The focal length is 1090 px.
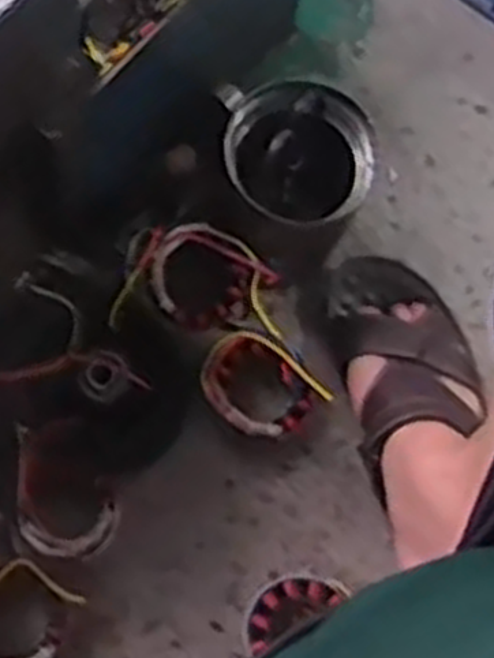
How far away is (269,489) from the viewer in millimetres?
949

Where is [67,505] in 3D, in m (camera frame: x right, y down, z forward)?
(-0.146, 0.142, 0.895)

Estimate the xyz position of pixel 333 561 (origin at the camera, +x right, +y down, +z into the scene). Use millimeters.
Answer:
(69, 190, 940)

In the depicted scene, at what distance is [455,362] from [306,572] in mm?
212

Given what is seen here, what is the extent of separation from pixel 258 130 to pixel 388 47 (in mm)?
287

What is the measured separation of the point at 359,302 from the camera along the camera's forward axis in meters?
0.969

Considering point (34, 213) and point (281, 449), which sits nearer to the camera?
point (34, 213)

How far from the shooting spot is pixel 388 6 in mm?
1081

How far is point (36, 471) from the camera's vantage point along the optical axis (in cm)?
89.0

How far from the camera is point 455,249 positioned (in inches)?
40.41

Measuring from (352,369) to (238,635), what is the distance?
0.776 feet

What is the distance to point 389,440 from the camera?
0.891 metres

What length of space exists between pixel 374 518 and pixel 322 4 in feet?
1.595

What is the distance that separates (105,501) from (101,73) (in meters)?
0.361

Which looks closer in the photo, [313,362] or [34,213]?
[34,213]

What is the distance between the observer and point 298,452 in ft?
3.124

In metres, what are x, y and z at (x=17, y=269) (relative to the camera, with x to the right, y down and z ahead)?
(-0.192, -0.049, 0.899)

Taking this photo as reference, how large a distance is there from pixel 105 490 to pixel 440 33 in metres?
0.553

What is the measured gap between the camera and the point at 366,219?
3.362ft

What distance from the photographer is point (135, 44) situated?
29.65 inches
